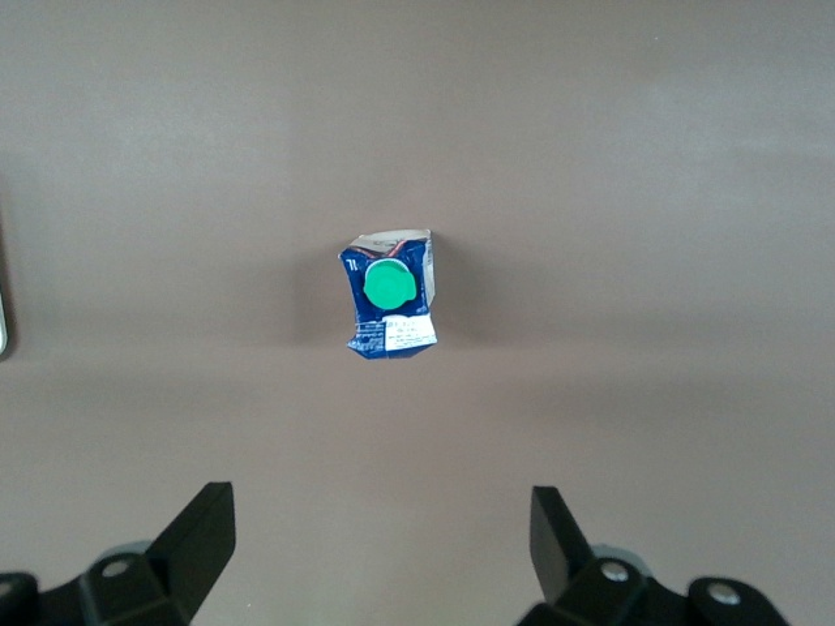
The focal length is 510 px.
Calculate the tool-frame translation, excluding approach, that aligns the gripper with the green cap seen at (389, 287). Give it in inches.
The in-plane displacement from the gripper axis to the green cap seen at (389, 287) amounts to 0.3 in to the left and 2.3 in up.
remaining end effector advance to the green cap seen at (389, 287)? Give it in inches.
The forward offset of the green cap seen at (389, 287) from the gripper's fingertips along the approach axis is 7.0 in.
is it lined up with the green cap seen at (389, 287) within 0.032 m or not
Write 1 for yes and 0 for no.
0
